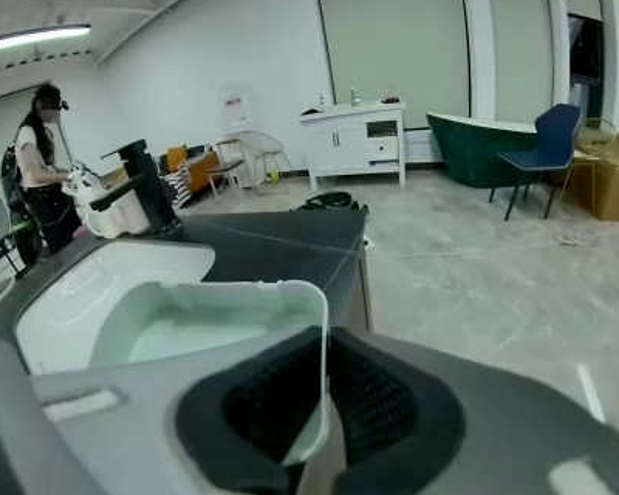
- Distance, the spot at pixel (166, 177) to the spot at pixel (505, 30) in metres? Reply in plain English.
- It comes to 4.33 m.
- Distance, the spot at pixel (477, 235) to the spot at pixel (254, 92) in metres? Reply in plain English.
- It comes to 2.83 m.
- Distance, the spot at pixel (257, 25) to the spot at pixel (285, 39) in metres? Reply in plain English.
- It comes to 0.41 m.
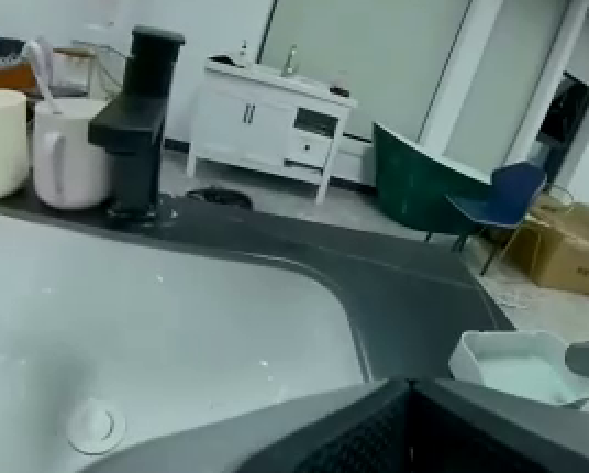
- Distance, the tray at pixel (524, 368) to the spot at pixel (469, 258) in metres? Reply in plain English.
- It comes to 2.23 m.
- Distance, the spot at pixel (482, 16) to the spot at pixel (581, 20) in metres? Reply in plain English.
- It comes to 1.19 m.
- Distance, the spot at pixel (497, 146) to the spot at pixel (249, 350) in metres? Reply in plain English.
- It comes to 3.53 m.
